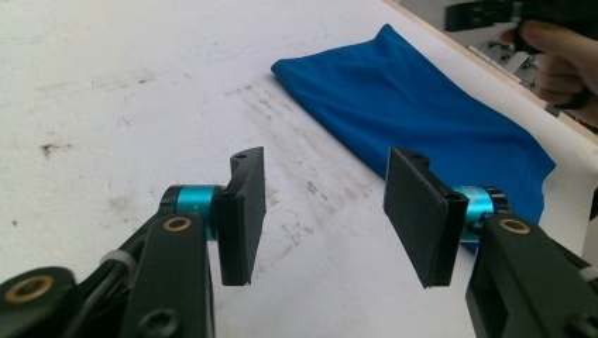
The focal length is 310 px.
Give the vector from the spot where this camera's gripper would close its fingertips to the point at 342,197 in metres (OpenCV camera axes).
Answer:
(0.018, 0.017, 0.088)

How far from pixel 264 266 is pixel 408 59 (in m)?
0.299

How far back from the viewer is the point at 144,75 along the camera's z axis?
0.714 feet

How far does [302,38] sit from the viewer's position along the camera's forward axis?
0.324 meters

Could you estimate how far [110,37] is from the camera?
0.233 m

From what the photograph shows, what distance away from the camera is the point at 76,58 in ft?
0.683

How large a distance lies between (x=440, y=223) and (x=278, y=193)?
12.0 cm

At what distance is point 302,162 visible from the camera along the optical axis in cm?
20.8

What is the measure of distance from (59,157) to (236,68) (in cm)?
14.4

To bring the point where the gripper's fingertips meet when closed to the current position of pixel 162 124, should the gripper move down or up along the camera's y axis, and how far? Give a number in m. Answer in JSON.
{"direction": "up", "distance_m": 0.030}

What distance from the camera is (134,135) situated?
18.2 centimetres

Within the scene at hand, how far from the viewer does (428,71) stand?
0.351 m

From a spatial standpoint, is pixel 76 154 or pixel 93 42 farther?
pixel 93 42

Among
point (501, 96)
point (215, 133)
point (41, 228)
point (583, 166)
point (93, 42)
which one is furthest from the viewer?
point (501, 96)

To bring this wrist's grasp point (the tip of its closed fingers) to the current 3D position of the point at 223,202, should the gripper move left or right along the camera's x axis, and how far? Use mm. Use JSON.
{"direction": "left", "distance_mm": 29}

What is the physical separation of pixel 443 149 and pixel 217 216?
0.239 meters

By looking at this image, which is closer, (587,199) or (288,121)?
(288,121)

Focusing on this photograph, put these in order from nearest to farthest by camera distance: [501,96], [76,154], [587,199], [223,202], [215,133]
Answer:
[223,202], [76,154], [215,133], [587,199], [501,96]

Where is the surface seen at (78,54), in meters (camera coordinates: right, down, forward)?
(-0.154, -0.080, 0.211)

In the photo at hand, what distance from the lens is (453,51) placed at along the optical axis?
1.455ft

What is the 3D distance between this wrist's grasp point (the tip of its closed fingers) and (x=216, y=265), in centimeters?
7.5

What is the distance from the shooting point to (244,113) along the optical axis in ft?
0.730

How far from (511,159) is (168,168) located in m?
0.297

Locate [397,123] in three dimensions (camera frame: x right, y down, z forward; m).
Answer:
(0.085, -0.040, 0.266)

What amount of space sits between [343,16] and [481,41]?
2.723 meters

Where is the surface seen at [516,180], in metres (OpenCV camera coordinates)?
(0.193, 0.011, 0.269)

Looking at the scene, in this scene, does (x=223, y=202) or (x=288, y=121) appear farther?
(x=288, y=121)
